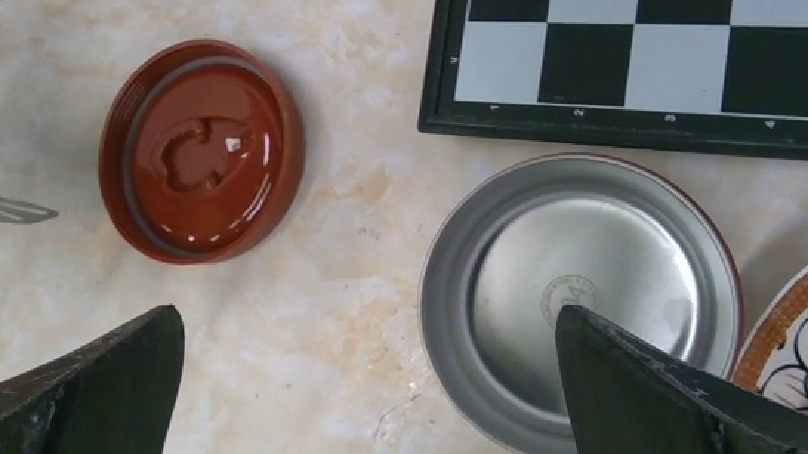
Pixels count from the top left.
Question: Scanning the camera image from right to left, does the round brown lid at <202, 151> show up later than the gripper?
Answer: yes

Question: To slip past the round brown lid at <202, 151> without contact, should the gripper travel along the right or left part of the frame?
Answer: right

